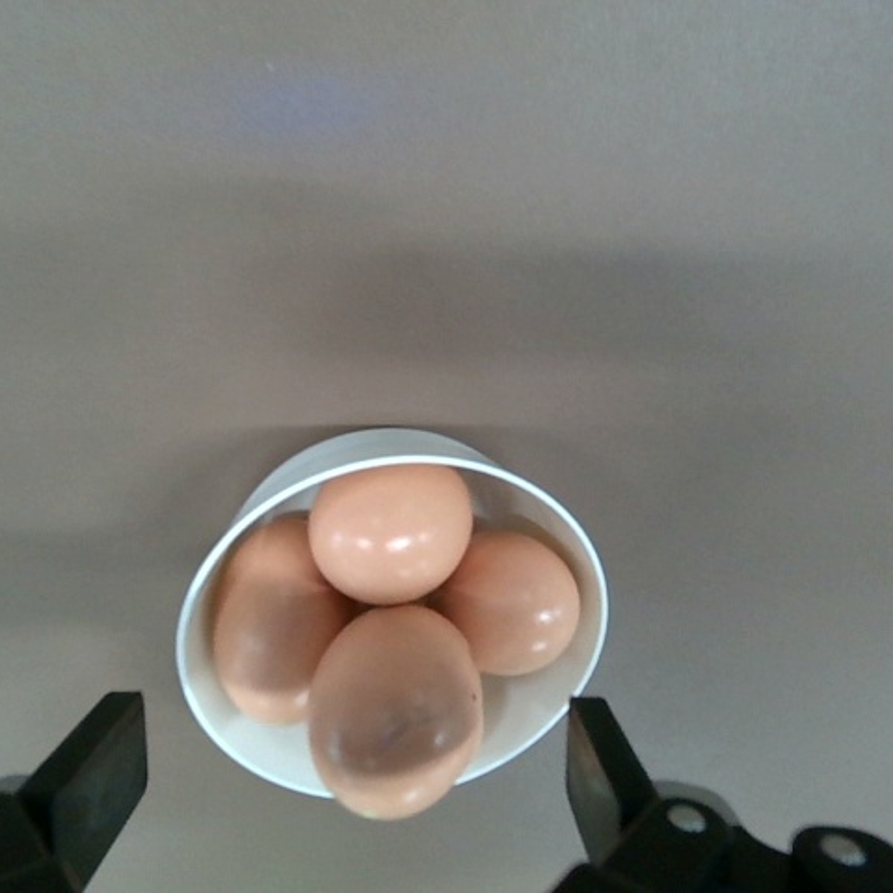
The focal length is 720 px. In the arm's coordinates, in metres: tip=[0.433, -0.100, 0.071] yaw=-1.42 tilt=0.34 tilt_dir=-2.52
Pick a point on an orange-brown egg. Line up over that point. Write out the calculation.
Orange-brown egg: pixel (279, 614)
Going straight down, the gripper lands at: (362, 711)
Error right in the image ≈ -0.017 m
Error up in the image ≈ 0.005 m
Image right, in the arm's axes = (cos(yaw), sin(yaw)) = (cos(-1.42), sin(-1.42)) = (0.150, -0.989)
Image up, in the arm's axes = (-sin(yaw), cos(yaw)) = (0.989, 0.150)
Move = error right × image right + error up × image up = -0.017 × (0.150, -0.989) + 0.005 × (0.989, 0.150) = (0.002, 0.018) m
New position = tip + move = (0.433, -0.100) + (0.002, 0.018) = (0.435, -0.082) m
Distance to move = √(0.002² + 0.018²) = 0.018 m
Lined up before moving (within 0.02 m)? 0.018 < 0.02, so yes
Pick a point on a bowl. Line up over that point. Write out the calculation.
Bowl: pixel (523, 706)
Going straight down, the gripper lands at: (362, 711)
Error right in the image ≈ 0.052 m
Error up in the image ≈ -0.038 m
Image right, in the arm's axes = (cos(yaw), sin(yaw)) = (cos(-1.42), sin(-1.42)) = (0.150, -0.989)
Image up, in the arm's axes = (-sin(yaw), cos(yaw)) = (0.989, 0.150)
Move = error right × image right + error up × image up = 0.052 × (0.150, -0.989) + (-0.038) × (0.989, 0.150) = (-0.030, -0.057) m
New position = tip + move = (0.433, -0.100) + (-0.030, -0.057) = (0.403, -0.157) m
Distance to move = √((-0.030)² + (-0.057)²) = 0.064 m
Lined up before moving (within 0.02 m)? 0.064 ≥ 0.02, so no
